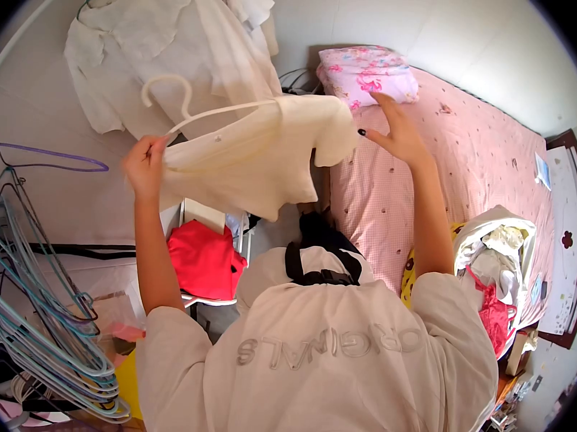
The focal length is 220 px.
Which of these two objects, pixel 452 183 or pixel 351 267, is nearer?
pixel 351 267

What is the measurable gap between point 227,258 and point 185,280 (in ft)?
0.688

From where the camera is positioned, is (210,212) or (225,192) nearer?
(225,192)

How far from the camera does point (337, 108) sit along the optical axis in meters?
0.293

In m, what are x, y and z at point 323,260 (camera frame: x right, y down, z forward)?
(0.069, 0.086, 0.421)

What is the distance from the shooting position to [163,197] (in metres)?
0.469

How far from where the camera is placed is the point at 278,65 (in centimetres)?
110.6

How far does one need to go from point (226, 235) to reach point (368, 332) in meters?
0.836

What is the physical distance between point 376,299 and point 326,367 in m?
0.110

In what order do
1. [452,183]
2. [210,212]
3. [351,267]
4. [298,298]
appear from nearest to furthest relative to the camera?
[298,298] < [351,267] < [452,183] < [210,212]

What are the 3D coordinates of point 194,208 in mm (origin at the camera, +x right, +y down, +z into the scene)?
(-470, -41, 1042)

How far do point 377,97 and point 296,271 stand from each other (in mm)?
340

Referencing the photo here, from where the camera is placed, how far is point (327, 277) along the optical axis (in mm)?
370

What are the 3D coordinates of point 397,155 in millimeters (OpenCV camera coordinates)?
(175, -97, 313)

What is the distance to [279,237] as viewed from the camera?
1.337 meters

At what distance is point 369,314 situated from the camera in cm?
20.2

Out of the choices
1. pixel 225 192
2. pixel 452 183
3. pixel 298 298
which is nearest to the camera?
pixel 298 298

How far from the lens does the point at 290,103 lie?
26.3 centimetres

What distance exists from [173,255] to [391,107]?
3.071ft

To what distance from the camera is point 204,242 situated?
878 millimetres

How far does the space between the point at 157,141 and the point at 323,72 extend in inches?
34.48

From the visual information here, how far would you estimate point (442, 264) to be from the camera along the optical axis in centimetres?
30.2
